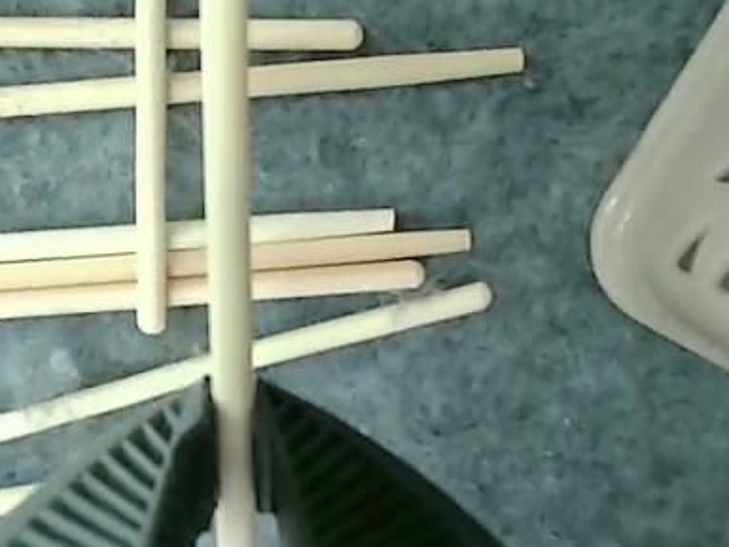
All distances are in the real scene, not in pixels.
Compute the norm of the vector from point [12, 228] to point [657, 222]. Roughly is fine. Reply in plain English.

Close to 12 centimeters.

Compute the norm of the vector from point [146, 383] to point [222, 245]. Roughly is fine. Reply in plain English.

Close to 6 centimeters.

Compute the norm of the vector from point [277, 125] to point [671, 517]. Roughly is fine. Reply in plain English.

Close to 12 centimeters.

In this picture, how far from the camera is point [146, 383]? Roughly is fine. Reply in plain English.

It's about 17 centimeters away.

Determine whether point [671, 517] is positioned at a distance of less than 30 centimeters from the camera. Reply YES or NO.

YES

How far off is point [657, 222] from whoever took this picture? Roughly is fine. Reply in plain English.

Approximately 16 centimeters.

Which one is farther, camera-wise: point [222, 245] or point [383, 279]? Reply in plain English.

It would be point [383, 279].

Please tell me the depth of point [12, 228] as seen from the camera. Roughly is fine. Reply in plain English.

Roughly 17 centimeters from the viewpoint.

